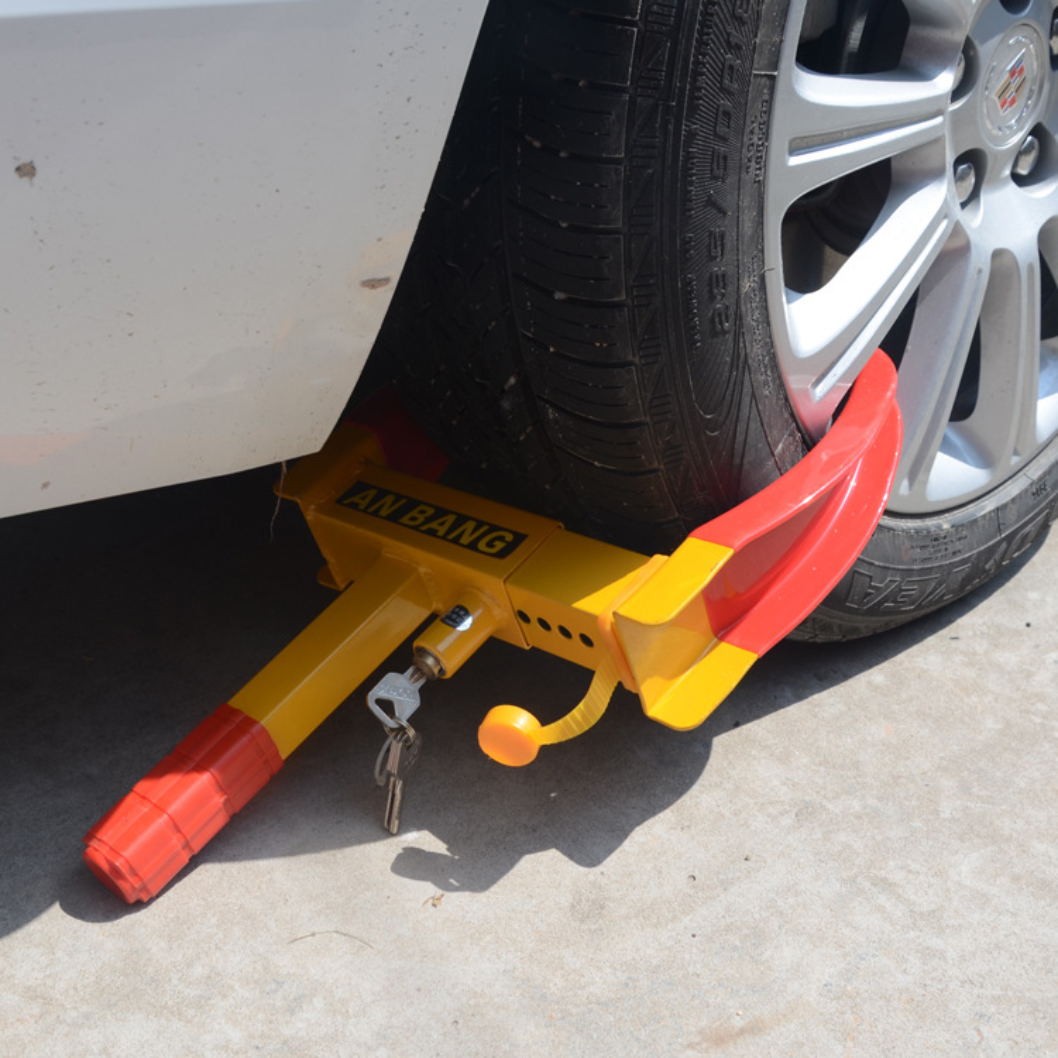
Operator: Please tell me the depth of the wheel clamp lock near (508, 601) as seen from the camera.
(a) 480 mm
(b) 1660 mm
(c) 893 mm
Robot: c
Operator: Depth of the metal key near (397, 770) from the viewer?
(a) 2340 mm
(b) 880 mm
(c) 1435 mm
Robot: b
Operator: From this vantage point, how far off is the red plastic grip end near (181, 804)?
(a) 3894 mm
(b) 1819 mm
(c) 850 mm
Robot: c
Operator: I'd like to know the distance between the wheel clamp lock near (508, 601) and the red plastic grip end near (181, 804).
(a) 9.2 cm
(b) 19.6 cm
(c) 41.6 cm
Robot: b
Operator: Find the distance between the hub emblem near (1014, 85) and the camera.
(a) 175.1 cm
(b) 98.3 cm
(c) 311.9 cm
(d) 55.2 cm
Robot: b
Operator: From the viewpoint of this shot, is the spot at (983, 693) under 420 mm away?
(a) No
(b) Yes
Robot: a
